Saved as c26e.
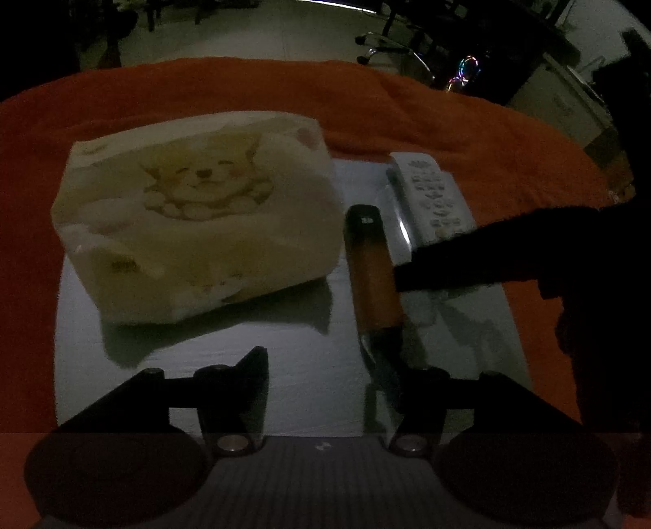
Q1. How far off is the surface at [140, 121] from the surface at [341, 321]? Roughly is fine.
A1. About 31 cm.

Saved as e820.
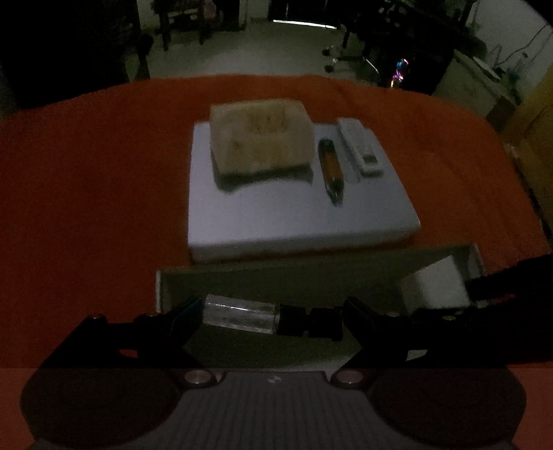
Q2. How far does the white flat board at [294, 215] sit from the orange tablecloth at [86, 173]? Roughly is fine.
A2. About 41 cm.

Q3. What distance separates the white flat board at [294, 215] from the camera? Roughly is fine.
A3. About 35 cm.

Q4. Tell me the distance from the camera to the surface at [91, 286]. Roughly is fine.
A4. About 32 cm.

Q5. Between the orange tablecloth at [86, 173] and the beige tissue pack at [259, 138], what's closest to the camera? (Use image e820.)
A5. The beige tissue pack.

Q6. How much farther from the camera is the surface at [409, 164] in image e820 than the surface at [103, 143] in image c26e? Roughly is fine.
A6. 38 cm.

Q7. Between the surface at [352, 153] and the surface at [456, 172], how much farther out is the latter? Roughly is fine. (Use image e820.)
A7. About 9 cm.

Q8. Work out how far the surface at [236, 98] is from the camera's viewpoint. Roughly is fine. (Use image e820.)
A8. About 53 cm.

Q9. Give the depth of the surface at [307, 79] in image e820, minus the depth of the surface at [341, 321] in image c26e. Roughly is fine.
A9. 40 cm.

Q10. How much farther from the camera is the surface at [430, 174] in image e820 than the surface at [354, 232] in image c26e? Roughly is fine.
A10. 28 cm.

